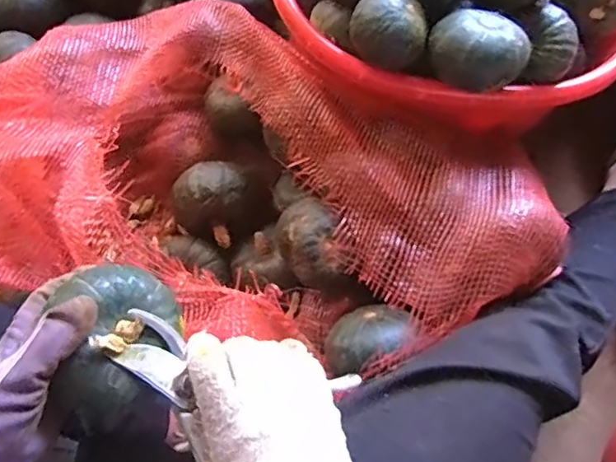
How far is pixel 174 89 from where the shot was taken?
70.0 centimetres

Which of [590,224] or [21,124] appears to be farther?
[590,224]

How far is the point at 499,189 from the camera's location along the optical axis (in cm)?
60.5

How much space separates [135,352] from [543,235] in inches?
16.71

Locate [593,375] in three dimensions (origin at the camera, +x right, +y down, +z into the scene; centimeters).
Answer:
(35.6, 17.9, 73.9)

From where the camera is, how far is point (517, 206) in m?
0.589

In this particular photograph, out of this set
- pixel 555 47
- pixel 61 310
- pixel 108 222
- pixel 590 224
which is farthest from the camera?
pixel 590 224

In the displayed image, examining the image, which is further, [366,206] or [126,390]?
[366,206]

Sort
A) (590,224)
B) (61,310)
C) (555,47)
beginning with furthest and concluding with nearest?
(590,224) → (555,47) → (61,310)

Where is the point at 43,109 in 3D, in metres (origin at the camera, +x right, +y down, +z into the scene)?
(-0.312, -0.142, 0.617)

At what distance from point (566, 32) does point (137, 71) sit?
1.598 ft

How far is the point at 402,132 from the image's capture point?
619mm

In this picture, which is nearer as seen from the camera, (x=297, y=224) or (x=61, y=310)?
(x=61, y=310)

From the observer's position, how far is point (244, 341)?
0.404 meters

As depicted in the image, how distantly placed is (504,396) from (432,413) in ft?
0.215

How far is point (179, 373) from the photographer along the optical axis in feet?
1.233

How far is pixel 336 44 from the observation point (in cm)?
59.0

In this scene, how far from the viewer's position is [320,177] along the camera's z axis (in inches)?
23.88

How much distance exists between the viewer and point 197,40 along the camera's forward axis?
681 millimetres

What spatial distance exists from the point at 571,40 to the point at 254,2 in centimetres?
42.1

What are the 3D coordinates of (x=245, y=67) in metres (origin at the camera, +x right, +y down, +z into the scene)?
(-0.078, -0.204, 0.666)

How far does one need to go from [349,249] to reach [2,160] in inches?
14.41

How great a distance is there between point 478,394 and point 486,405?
1.0 cm
